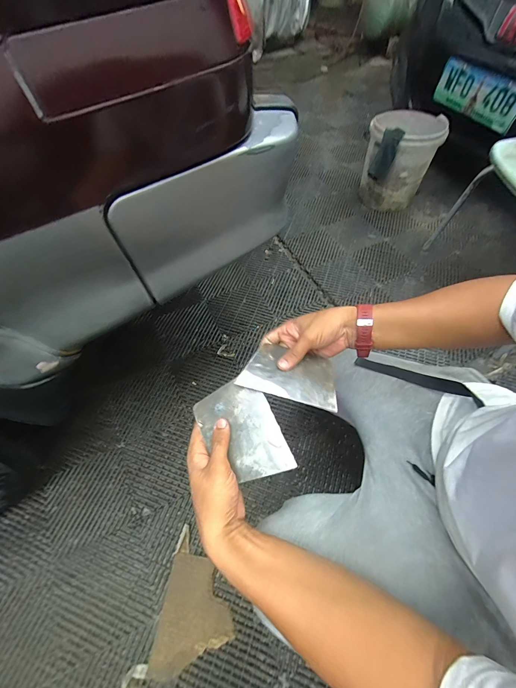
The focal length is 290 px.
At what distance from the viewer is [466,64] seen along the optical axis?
1137 millimetres

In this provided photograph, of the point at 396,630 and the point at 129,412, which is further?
the point at 129,412

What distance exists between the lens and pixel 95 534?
2.378 feet

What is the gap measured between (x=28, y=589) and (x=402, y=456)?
86.9 cm

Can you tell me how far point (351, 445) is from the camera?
2.709ft

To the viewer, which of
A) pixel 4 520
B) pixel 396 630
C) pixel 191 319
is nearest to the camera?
pixel 396 630

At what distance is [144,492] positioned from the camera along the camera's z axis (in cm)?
77.6

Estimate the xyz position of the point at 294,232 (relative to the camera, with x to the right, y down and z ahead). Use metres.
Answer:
(0.164, -0.498, 1.307)

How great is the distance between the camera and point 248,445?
388 mm

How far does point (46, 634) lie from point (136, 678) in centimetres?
21.4

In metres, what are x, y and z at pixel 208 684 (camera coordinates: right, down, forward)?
(-0.098, 0.679, 0.584)

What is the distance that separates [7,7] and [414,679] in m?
0.938

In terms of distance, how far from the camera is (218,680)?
0.586m

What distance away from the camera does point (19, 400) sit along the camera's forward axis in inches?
18.42

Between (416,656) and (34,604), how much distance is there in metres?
0.807

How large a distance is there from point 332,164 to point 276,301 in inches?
40.22

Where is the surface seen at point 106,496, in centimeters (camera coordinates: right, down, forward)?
(-40.1, 40.3, 77.3)

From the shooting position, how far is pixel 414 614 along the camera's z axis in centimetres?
29.5

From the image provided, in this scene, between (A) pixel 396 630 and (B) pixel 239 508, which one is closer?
(A) pixel 396 630

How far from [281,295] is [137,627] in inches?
39.52

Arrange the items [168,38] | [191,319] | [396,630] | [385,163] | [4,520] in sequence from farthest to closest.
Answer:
[385,163], [191,319], [4,520], [168,38], [396,630]

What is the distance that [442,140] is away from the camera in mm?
1135
